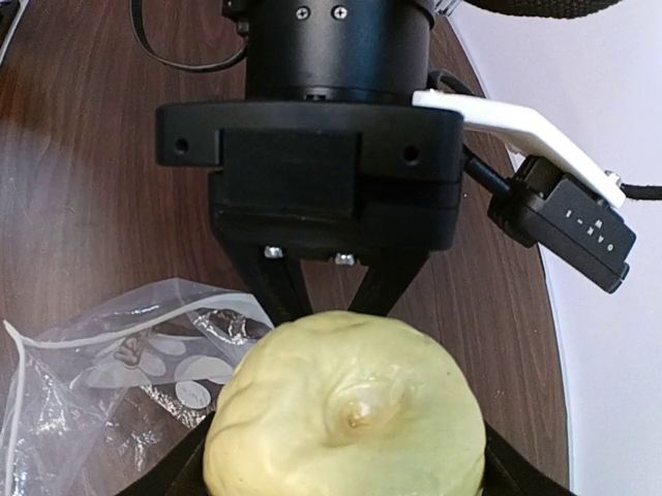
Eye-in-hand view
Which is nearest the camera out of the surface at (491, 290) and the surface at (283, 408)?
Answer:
surface at (283, 408)
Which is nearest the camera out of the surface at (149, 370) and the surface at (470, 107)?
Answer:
surface at (470, 107)
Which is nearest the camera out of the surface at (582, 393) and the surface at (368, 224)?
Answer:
surface at (368, 224)
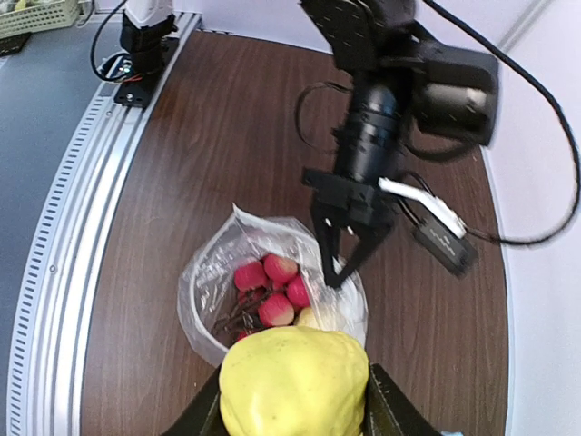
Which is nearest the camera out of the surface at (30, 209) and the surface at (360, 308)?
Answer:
surface at (360, 308)
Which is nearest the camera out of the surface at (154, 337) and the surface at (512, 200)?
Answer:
surface at (154, 337)
